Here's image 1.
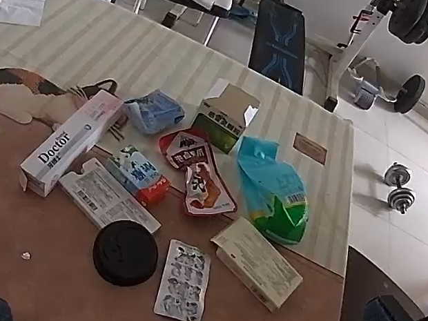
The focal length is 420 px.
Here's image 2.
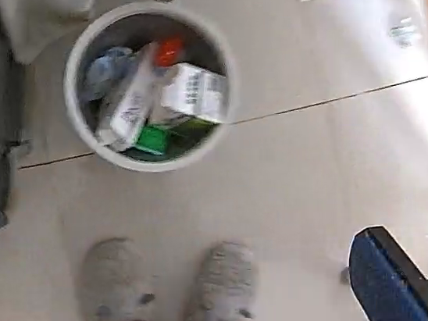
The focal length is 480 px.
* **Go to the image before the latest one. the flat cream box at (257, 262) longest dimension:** 133 mm
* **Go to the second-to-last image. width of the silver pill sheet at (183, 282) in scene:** 62 mm
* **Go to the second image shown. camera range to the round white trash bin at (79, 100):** 697 mm
